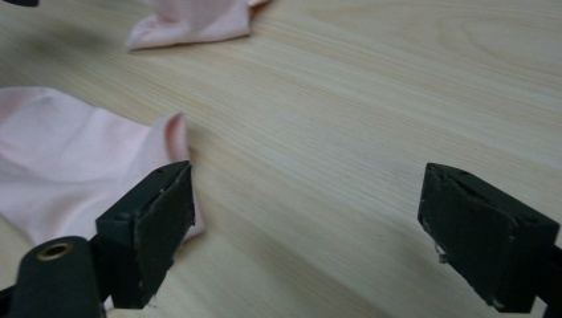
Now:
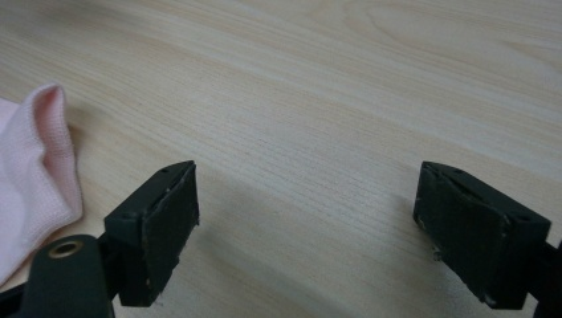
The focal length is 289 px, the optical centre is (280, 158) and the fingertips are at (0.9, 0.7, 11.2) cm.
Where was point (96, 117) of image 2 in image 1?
[205, 137]
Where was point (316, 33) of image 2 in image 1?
[408, 53]
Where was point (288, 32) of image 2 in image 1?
[379, 53]
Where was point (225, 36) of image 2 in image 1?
[317, 58]
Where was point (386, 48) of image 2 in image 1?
[486, 67]
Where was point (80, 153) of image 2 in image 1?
[195, 170]
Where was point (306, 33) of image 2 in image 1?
[398, 53]
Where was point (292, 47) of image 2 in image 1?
[384, 68]
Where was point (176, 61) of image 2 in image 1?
[273, 84]
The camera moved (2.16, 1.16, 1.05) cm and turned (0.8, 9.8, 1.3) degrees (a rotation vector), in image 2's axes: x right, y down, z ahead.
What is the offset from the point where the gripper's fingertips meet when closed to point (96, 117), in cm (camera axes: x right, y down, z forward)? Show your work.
Match in image 1: (205, 137)
Lens distortion: small
Corrected for the turn = (205, 137) rotated by (-0.8, -9.8, -1.3) degrees = (149, 142)
Shift in x = 149 − 96 = 53 px
Pixels from centre = 149 − 280 = -131 px
Depth = (focal length × move right − pixels from centre × move ahead) ÷ shift = (289 × 2.16 − (-131) × 1.05) ÷ 53 = (624.24 − (-137.55)) ÷ 53 = 761.79 ÷ 53 = 14.4 cm
Right of the camera = (x − centre x) × depth ÷ focal length = (96 − 280) × 14.4 ÷ 289 = -9.2 cm
Down from the camera = (y − centre y) × depth ÷ focal length = (117 − 158) × 14.4 ÷ 289 = -2.0 cm
Offset = (right, down, depth) − fingertips = (-9.2, -2.0, 14.4) − (0.9, 0.7, 11.2) = (-10.1, -2.7, 3.2) cm
Would the fingertips close on that exact spot? no
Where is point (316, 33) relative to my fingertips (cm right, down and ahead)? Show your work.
Match in image 1: (408, 53)
Lens distortion: small
Corrected for the turn = (408, 53) rotated by (-0.8, -9.8, -1.3) degrees = (350, 61)
Shift in x = 350 − 316 = 34 px
Pixels from centre = 350 − 280 = 70 px
Depth = (focal length × move right − pixels from centre × move ahead) ÷ shift = (289 × 2.16 − 70 × 1.05) ÷ 34 = (624.24 − 73.5) ÷ 34 = 550.74 ÷ 34 = 16.2 cm
Right of the camera = (x − centre x) × depth ÷ focal length = (316 − 280) × 16.2 ÷ 289 = 2.0 cm
Down from the camera = (y − centre y) × depth ÷ focal length = (33 − 158) × 16.2 ÷ 289 = -7.0 cm
Offset = (right, down, depth) − fingertips = (2.0, -7.0, 16.2) − (0.9, 0.7, 11.2) = (1.1, -7.7, 5.0) cm
Would the fingertips close on that exact spot? no
